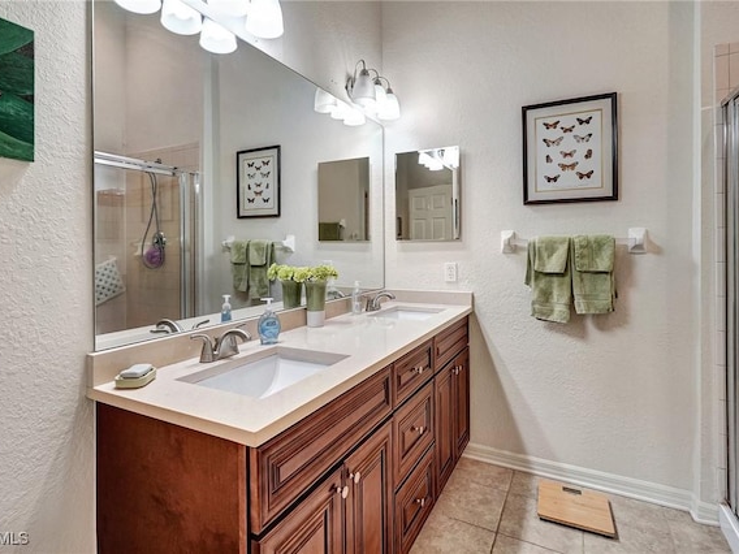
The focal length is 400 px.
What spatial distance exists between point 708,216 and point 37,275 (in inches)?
93.5

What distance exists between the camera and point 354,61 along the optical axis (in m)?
2.29

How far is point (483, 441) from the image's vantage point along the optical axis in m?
2.33

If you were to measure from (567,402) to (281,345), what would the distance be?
61.2 inches

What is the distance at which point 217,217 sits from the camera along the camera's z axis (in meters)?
1.45

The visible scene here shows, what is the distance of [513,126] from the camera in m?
2.18

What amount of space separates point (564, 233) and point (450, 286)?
65 centimetres

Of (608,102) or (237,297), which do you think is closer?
(237,297)

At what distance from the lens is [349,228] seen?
2.27 metres

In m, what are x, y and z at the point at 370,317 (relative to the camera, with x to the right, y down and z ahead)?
(0.00, 0.21, 2.06)

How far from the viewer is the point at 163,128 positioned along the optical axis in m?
1.24

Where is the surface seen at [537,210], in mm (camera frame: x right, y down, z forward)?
(871, -348, 2131)

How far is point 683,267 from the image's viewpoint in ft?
6.13

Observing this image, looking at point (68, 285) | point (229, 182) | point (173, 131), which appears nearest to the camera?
point (68, 285)

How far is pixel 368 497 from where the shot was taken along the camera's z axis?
3.96 feet

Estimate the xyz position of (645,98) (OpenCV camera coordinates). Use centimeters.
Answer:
(128, -83, 192)

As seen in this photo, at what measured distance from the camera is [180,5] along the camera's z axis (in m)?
1.27

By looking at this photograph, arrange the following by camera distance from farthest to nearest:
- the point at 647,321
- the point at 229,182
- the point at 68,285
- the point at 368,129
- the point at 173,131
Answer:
1. the point at 368,129
2. the point at 647,321
3. the point at 229,182
4. the point at 173,131
5. the point at 68,285

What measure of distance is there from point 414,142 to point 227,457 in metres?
2.09

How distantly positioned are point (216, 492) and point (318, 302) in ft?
3.47

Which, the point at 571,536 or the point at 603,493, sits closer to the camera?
the point at 571,536

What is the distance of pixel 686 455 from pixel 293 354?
1.89 metres
